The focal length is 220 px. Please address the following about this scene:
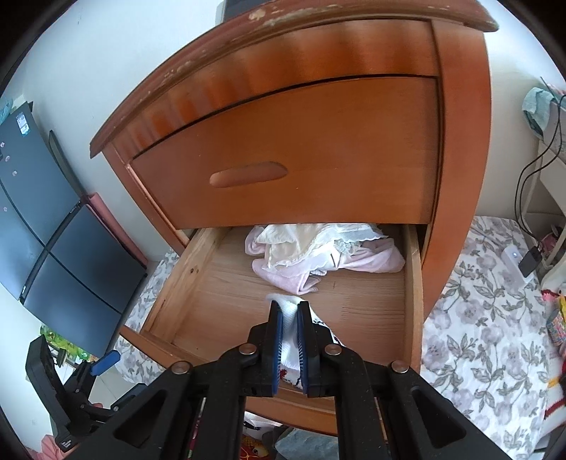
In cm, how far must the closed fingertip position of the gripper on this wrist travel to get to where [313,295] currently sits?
17.5

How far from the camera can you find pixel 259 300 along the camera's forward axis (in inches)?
12.53

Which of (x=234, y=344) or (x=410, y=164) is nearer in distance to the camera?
(x=410, y=164)

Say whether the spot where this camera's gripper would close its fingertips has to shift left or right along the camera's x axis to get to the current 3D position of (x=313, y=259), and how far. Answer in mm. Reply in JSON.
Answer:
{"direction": "right", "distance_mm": 30}

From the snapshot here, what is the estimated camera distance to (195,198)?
0.887 feet

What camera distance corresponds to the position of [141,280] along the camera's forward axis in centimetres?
142.5

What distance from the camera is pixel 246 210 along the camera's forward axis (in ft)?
0.854

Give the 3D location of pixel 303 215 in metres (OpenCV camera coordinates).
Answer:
(0.018, -0.037, 0.240)

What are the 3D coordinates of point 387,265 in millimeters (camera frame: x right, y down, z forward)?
(129, 22, 255)

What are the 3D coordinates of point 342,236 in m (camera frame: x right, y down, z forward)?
(0.064, -0.014, 0.247)

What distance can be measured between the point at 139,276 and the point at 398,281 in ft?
5.763

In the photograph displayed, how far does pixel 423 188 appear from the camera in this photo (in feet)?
0.541

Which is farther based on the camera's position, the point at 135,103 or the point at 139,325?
the point at 139,325

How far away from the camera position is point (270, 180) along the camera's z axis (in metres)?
0.215

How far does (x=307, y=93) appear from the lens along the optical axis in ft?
0.443

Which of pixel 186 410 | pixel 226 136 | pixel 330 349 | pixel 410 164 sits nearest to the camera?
pixel 186 410

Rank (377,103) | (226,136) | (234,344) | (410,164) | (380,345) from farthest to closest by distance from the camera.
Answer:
(234,344), (380,345), (226,136), (410,164), (377,103)

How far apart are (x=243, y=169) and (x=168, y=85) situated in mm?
123

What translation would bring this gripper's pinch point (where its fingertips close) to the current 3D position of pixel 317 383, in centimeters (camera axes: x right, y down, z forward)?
(0.9, 0.9, -6.7)

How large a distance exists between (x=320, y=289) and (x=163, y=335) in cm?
26.2

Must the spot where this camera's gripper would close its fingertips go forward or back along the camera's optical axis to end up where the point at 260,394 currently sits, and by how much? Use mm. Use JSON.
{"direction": "back", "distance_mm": 65}

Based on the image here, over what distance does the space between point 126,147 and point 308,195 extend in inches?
10.15

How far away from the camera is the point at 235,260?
388 millimetres

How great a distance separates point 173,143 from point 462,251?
62.9cm

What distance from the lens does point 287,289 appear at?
0.269 meters

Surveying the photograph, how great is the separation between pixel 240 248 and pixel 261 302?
0.131 m

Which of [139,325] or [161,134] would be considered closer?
[161,134]
